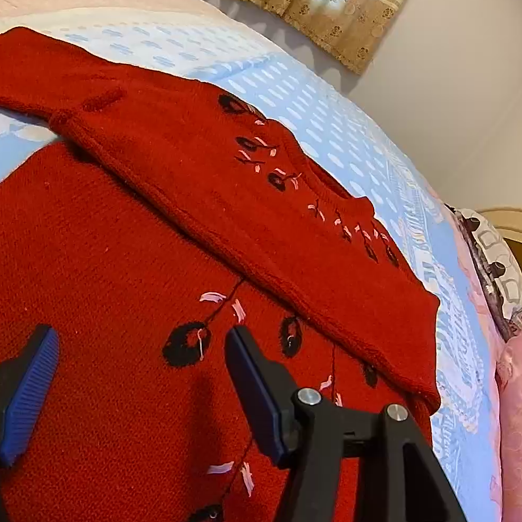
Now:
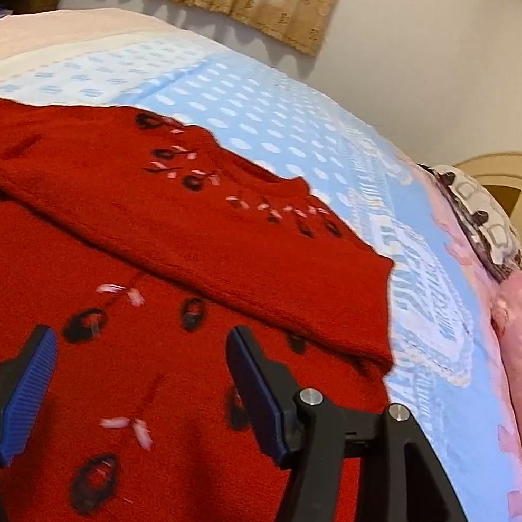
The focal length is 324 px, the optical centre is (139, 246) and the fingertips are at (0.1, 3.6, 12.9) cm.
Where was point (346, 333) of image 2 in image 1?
[407, 368]
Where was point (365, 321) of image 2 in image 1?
[418, 358]
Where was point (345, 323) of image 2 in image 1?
[406, 358]
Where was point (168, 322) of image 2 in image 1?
[268, 342]
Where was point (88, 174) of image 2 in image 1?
[177, 150]
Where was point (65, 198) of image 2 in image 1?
[158, 173]
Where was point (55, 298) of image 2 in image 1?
[150, 300]
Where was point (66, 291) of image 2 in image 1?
[163, 291]
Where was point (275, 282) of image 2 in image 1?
[353, 306]
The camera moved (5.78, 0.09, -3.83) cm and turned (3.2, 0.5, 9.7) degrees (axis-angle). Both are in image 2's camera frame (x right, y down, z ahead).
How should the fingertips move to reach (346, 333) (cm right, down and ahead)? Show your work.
Same point in image 1: (407, 368)
Lens distortion: too large to triangulate
Depth ≈ 20.5 cm
Right of the camera ≈ 15.9 cm
Down from the camera ≈ 6.7 cm
From the fingertips = (right, down, depth) - fingertips = (15.9, 6.7, 20.5) - (0.1, 3.6, 12.9) = (15.8, 3.1, 7.6) cm
Is that point where the fingertips would close? no
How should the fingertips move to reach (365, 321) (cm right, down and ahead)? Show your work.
Same point in image 1: (418, 358)
Lens distortion: too large to triangulate
Depth ≈ 21.5 cm
Right of the camera ≈ 18.7 cm
Down from the camera ≈ 6.2 cm
From the fingertips = (right, down, depth) - fingertips = (18.7, 6.2, 21.5) - (0.1, 3.6, 12.9) = (18.6, 2.6, 8.6) cm
Is that point where the fingertips would close? no
